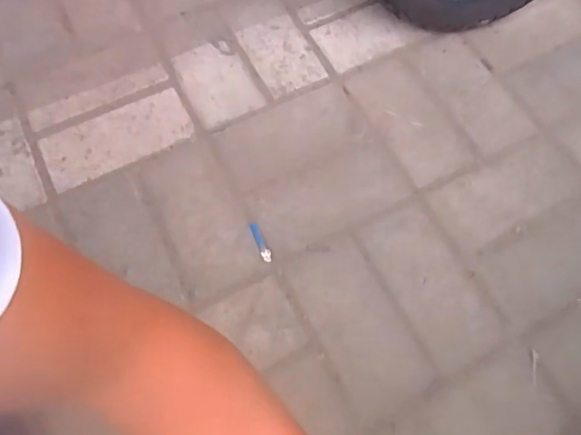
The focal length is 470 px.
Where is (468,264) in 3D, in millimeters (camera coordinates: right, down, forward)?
(209, 56, 545)

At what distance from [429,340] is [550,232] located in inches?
7.92

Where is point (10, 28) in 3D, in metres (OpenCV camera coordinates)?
(-0.393, -0.266, 0.675)

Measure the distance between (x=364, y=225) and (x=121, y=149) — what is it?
325mm

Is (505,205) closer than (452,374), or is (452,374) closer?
(452,374)

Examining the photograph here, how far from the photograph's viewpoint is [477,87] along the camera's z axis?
2.060 feet

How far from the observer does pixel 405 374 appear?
0.49 meters

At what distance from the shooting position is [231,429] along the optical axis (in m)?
0.28

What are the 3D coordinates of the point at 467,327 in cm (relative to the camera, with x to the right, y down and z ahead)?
(19.8, 12.3, 51.6)

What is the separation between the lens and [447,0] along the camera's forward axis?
61.7 cm

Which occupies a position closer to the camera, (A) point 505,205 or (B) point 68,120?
(A) point 505,205

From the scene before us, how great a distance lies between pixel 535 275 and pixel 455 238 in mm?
99

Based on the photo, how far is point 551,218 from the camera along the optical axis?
556mm

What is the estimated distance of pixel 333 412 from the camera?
0.48 meters

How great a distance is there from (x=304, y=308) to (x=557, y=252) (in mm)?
305

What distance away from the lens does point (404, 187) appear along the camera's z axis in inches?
22.79

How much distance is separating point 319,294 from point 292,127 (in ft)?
0.74

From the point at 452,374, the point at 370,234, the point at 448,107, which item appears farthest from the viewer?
the point at 448,107

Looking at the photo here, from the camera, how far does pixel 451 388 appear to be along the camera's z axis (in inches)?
19.05

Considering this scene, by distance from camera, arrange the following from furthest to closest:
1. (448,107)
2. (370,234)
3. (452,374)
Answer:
(448,107) → (370,234) → (452,374)

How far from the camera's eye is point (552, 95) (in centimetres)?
61.2

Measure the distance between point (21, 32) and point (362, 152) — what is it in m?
0.51

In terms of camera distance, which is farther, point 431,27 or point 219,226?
point 431,27
